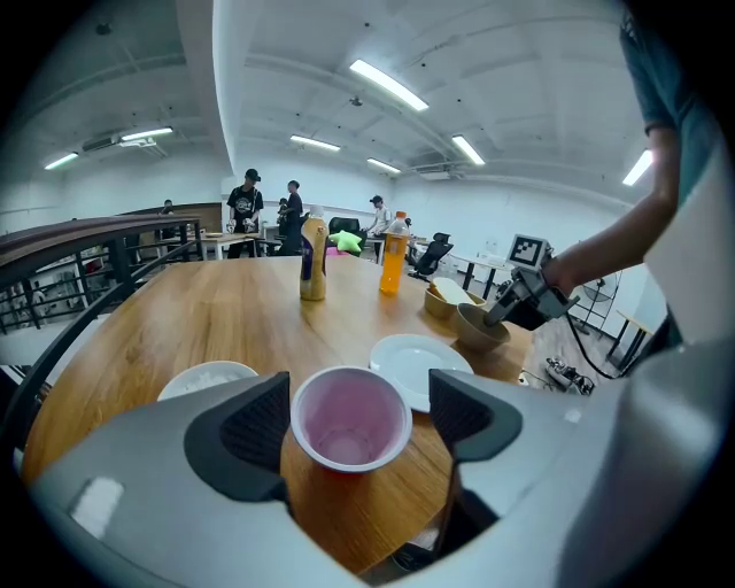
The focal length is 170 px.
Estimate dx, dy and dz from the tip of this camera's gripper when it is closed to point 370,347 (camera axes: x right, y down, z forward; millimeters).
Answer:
(1, 41, 166)

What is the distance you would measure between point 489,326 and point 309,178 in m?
6.09

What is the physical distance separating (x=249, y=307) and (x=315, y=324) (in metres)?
0.16

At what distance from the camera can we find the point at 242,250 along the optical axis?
2238 millimetres

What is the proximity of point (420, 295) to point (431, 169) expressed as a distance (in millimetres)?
5909

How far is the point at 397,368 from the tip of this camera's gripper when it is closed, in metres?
0.14

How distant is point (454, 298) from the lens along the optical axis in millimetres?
432

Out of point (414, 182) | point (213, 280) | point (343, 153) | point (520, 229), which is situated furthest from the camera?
point (414, 182)

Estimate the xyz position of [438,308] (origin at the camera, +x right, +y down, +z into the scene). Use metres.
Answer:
(0.179, 0.044, 0.404)

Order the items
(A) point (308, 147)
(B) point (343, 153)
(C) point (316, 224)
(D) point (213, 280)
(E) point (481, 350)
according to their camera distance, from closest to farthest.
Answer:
(E) point (481, 350) < (C) point (316, 224) < (D) point (213, 280) < (A) point (308, 147) < (B) point (343, 153)

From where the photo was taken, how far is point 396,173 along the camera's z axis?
18.994 ft

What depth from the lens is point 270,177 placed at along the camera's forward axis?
4212 mm

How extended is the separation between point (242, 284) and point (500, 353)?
0.67 meters

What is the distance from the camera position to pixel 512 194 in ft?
11.13

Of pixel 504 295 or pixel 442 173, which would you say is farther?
pixel 442 173

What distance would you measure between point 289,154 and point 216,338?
610.2 cm

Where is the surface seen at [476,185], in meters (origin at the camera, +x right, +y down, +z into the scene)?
(3.242, -3.076, 4.089)

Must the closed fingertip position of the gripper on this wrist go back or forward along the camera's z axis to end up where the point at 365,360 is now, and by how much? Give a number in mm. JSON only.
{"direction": "forward", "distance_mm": 136}

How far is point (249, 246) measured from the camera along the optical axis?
6.729 feet

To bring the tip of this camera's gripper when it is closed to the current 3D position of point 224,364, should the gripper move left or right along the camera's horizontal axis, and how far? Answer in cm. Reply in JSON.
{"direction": "left", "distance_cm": 14.7}

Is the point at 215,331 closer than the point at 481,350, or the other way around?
the point at 215,331

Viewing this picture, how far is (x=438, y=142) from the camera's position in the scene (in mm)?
3451

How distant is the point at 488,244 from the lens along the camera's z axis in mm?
4088

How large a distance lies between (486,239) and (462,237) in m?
0.71

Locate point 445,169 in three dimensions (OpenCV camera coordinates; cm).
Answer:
(241.1, -366.3, 432.2)

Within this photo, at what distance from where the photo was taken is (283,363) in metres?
0.21

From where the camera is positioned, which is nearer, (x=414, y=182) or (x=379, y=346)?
(x=379, y=346)
